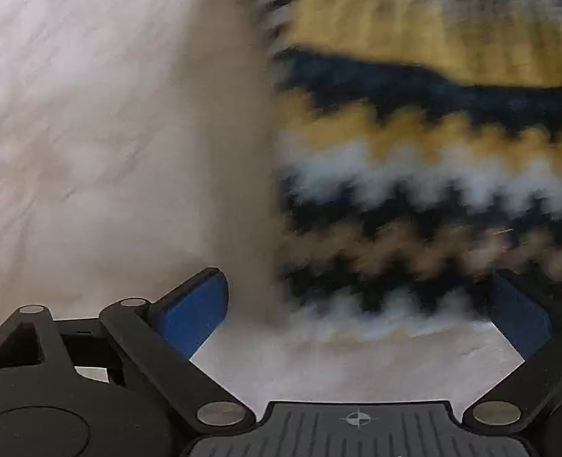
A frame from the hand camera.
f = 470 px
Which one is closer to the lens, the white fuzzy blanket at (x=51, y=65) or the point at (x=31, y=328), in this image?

point at (x=31, y=328)

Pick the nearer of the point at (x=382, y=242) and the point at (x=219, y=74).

point at (x=382, y=242)

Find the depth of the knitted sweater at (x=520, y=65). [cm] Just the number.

14.5

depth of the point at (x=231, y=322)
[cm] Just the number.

13.6

